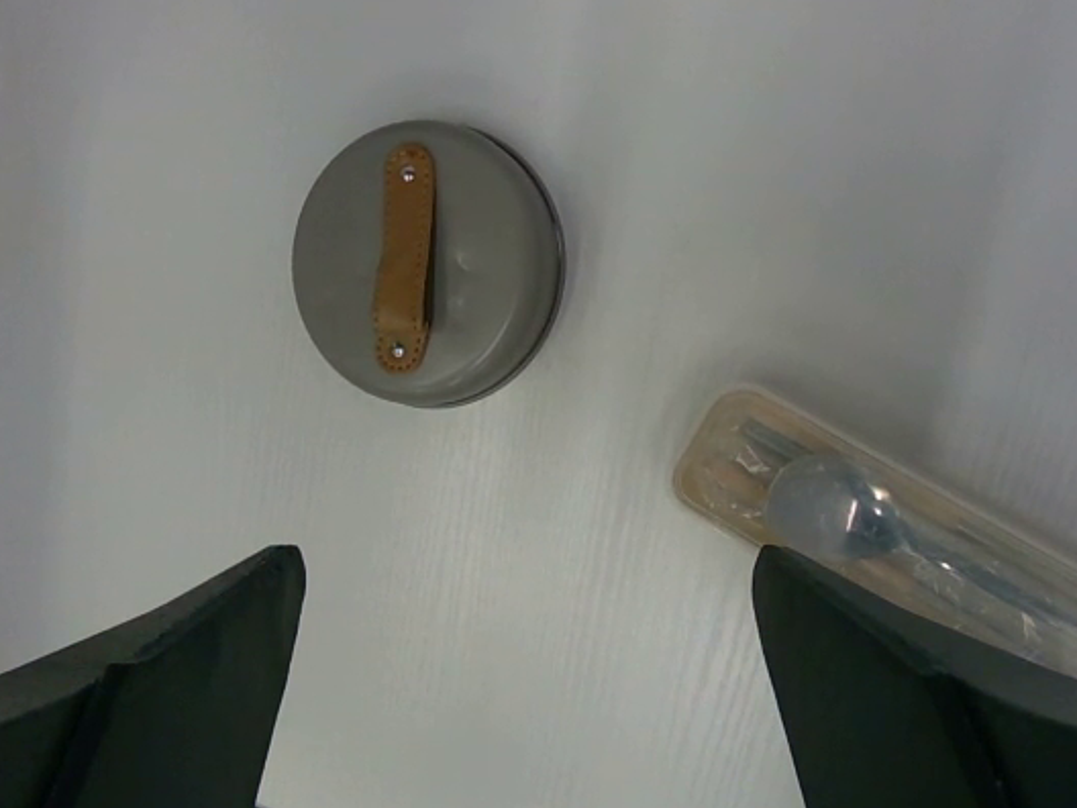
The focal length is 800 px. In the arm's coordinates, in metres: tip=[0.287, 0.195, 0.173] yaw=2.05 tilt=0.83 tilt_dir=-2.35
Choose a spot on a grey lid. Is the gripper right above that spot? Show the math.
Grey lid: at (496, 251)
Going straight down, the gripper lands at: (665, 473)
Error right in the image: about -0.057 m
Error up in the image: about 0.081 m
Image right, in the arm's axes = (cos(yaw), sin(yaw)) = (cos(2.05), sin(2.05)) = (-0.461, 0.887)
Image up, in the arm's axes = (-sin(yaw), cos(yaw)) = (-0.887, -0.461)
Move = error right * image right + error up * image up = -0.057 * (-0.461, 0.887) + 0.081 * (-0.887, -0.461) = (-0.046, -0.088) m
Target = tip + move = (0.287, 0.195) + (-0.046, -0.088) = (0.241, 0.107) m
Length of the move = sqrt((-0.046)^2 + (-0.088)^2) = 0.099 m
Lined up (within 0.02 m)? 0.099 >= 0.02, so no
